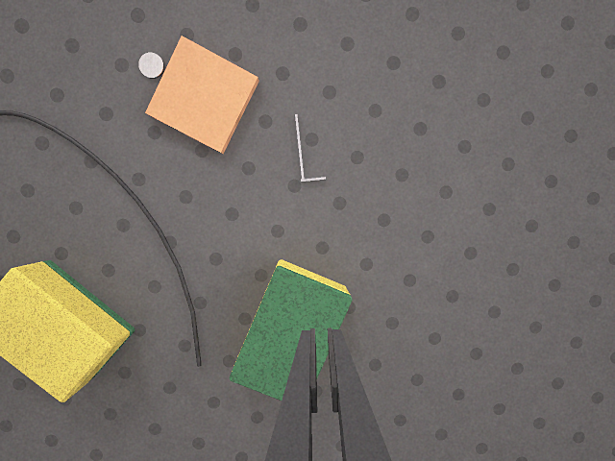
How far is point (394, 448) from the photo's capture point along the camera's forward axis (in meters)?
0.252

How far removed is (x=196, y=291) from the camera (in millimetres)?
237

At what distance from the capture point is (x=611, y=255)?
0.798 feet

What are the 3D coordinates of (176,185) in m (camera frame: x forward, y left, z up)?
(0.230, 0.100, 0.034)

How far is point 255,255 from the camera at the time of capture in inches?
9.30

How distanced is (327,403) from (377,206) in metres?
0.166

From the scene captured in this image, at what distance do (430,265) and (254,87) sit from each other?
0.631ft

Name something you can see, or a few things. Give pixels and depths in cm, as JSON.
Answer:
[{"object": "coin", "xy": [151, 65], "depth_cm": 22.1}, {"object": "sponge", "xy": [283, 324], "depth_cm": 21.0}, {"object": "hex key", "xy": [301, 155], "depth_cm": 22.8}, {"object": "tile", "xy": [202, 95], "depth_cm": 21.9}]

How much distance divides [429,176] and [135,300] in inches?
9.86

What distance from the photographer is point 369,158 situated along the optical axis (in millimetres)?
232

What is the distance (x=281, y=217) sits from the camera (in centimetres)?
23.4

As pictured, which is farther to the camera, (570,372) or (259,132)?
(570,372)

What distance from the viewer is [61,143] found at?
8.88 inches

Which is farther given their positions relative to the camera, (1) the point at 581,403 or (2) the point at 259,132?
(1) the point at 581,403

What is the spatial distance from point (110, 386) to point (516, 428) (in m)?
0.338

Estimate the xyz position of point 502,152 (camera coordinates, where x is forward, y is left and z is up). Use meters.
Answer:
(0.234, -0.152, 0.061)

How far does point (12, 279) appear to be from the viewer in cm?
20.1
